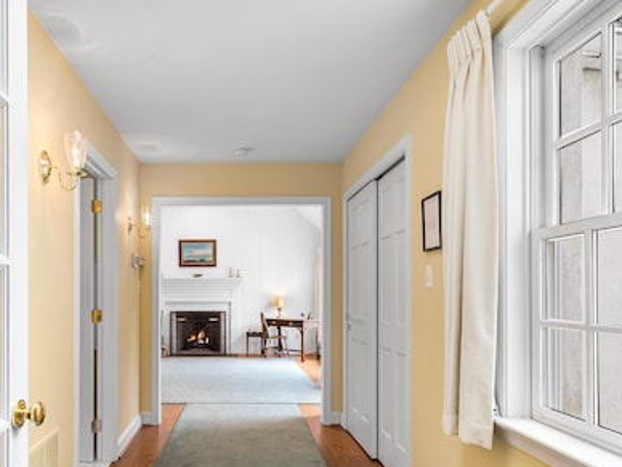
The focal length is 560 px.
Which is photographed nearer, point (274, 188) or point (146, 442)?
point (146, 442)

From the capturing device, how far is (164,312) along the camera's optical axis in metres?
9.71

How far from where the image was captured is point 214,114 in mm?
3690

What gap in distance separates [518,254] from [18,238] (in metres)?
1.66

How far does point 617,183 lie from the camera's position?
5.73 ft

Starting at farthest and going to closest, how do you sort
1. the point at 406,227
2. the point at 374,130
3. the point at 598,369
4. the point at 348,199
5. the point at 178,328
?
the point at 178,328 → the point at 348,199 → the point at 374,130 → the point at 406,227 → the point at 598,369

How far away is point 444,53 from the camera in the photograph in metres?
2.73

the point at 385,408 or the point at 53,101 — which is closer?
the point at 53,101

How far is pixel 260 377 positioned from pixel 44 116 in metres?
5.52

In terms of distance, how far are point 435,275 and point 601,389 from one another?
109 cm

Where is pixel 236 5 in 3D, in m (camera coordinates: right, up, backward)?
(-0.31, 0.91, -2.28)

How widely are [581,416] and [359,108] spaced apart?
2355 millimetres

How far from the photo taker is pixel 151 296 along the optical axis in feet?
16.1

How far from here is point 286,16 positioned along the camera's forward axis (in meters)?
2.40

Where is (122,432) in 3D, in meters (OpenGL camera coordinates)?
(-1.41, -1.49, -4.00)

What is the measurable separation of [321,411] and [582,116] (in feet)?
12.9

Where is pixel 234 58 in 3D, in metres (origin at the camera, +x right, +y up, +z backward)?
(-0.38, 0.86, -2.81)

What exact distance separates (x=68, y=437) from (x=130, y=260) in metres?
1.92

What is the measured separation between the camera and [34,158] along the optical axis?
2296 millimetres

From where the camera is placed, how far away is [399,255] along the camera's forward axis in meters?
3.56

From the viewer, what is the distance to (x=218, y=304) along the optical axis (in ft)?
32.1

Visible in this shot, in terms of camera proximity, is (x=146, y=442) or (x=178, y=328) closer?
(x=146, y=442)

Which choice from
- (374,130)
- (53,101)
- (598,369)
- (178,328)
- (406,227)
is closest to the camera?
(598,369)
